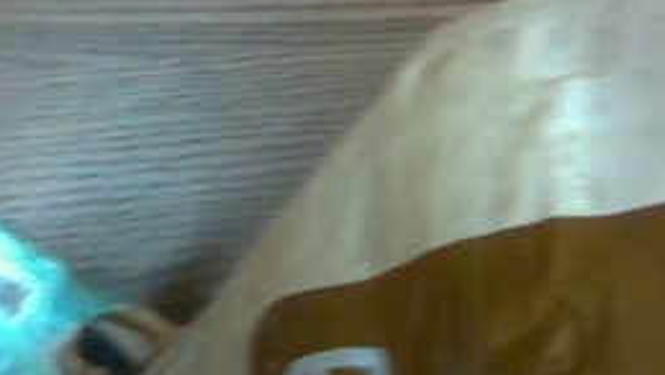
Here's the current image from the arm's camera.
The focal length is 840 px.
> Guess how far the surface at (60, 211) is from the lens. No need to be exact. Don't use digits.
Thirty centimetres.
> Guess how far the surface at (139, 70) is from the lens. No need to be exact. Don't use digits.
Thirty-two centimetres.
> Guess how far the surface at (150, 42) is from the lens. No need to be exact. Don't use digits.
Thirty-two centimetres.
> Guess how far the surface at (57, 37) is from the lens. No need to be exact. Don't use digits.
Thirty-one centimetres.
> Guess how far the surface at (304, 52) is from the lens. No need to be exact. Don't use digits.
Thirty-four centimetres.
